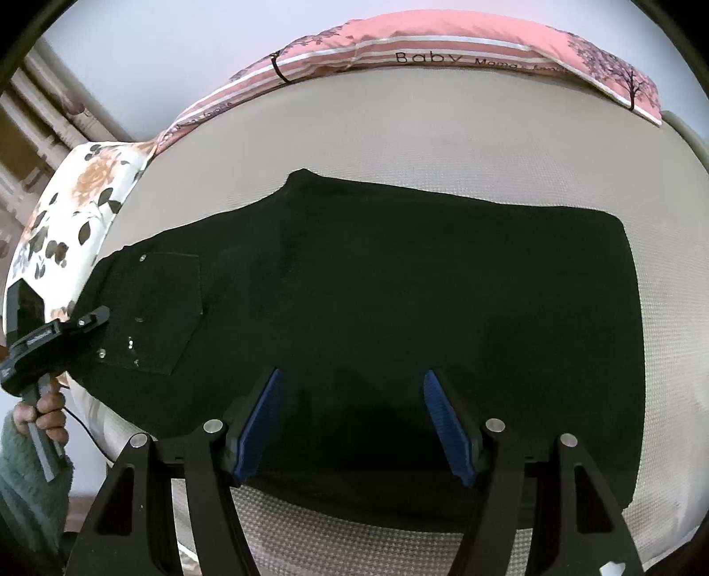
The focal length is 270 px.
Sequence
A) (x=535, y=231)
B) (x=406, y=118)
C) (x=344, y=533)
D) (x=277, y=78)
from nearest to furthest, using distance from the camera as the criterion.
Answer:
(x=344, y=533) < (x=535, y=231) < (x=406, y=118) < (x=277, y=78)

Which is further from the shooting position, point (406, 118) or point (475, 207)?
point (406, 118)

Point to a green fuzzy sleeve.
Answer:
(27, 483)

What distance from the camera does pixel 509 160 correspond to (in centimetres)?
18.2

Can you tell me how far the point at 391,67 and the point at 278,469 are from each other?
0.48 m

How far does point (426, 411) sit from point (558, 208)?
0.17 meters

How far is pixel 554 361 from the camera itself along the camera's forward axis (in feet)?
0.36

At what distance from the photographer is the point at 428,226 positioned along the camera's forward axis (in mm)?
162

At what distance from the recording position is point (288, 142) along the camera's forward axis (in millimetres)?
269

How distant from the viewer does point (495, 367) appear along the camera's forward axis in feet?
0.39

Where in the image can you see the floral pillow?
[75, 208]

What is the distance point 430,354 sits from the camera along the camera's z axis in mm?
131

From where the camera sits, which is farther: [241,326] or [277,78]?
[277,78]

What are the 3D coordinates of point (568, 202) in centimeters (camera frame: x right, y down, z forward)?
(17.0, -7.8, 15.4)

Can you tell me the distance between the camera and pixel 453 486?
10.0 centimetres

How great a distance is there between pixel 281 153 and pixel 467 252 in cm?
23.2

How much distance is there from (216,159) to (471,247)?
0.36 m

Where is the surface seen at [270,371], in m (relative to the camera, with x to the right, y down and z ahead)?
(-0.033, 0.028, 0.104)

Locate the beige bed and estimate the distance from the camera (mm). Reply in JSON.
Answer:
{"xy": [443, 146], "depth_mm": 204}

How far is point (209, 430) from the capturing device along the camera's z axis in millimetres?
69
